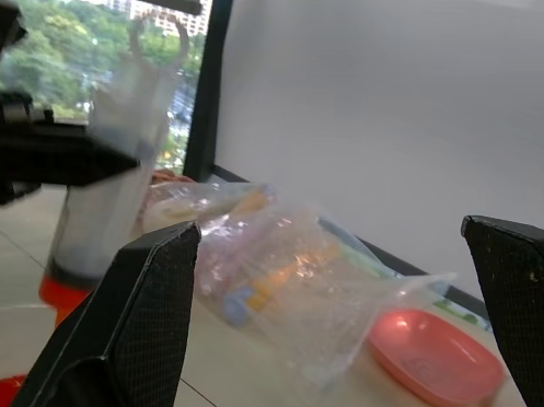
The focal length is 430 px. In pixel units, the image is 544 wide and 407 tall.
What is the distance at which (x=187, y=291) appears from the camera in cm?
9.2

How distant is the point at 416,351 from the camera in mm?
442

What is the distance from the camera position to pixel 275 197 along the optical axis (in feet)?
2.038

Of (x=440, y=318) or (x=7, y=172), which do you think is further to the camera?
(x=440, y=318)

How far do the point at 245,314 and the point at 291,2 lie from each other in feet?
1.976

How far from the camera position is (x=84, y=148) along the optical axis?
0.216 meters

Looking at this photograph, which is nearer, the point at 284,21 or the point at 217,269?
the point at 217,269

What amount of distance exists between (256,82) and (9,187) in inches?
27.15

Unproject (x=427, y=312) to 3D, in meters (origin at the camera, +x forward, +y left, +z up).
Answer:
(0.491, -0.182, -0.127)

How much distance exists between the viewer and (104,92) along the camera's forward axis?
0.218 metres

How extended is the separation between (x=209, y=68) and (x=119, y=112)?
70.6 cm

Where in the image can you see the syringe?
[102, 216]

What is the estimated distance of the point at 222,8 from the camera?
846 mm

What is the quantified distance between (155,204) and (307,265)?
0.677 ft

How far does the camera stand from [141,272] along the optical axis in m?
0.070

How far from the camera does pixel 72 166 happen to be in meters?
0.218

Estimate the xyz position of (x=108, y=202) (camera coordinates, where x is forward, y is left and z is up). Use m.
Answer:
(0.236, 0.088, 0.000)
